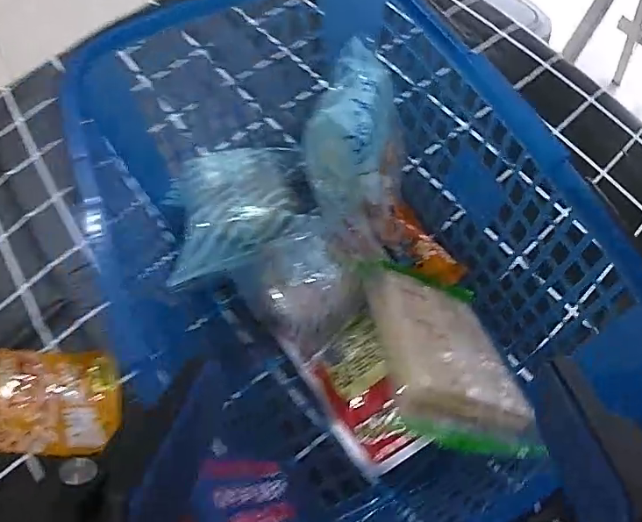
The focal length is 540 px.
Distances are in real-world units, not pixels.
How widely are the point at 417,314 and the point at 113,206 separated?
139mm

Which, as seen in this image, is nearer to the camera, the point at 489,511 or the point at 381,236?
the point at 489,511

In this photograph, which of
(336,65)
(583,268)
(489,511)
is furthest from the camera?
(336,65)

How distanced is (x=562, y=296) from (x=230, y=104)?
211 mm

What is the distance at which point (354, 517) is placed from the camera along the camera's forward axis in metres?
0.257

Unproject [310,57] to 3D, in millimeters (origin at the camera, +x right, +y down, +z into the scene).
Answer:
(-8, -118, 297)

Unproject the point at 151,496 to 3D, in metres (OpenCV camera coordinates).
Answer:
(-0.028, 0.038, 0.078)

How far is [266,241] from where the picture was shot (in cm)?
27.7

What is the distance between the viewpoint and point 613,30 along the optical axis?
1.026m

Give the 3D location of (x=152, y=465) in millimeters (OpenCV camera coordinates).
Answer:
(-28, 34, 81)

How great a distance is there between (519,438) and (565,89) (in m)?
0.303

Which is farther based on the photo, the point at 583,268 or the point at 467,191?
the point at 467,191

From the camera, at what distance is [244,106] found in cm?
31.1

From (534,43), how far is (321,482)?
1.232 feet

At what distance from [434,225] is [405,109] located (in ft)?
0.224

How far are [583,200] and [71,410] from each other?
0.282m

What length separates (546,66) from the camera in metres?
0.387

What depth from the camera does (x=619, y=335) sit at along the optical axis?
189 mm

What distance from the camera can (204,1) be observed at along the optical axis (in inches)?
9.39

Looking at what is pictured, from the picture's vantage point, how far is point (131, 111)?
262 millimetres

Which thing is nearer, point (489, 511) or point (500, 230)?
point (489, 511)

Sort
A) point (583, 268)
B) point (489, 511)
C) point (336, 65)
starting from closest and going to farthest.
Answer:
point (489, 511) → point (583, 268) → point (336, 65)

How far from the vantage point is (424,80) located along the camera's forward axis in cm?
25.3
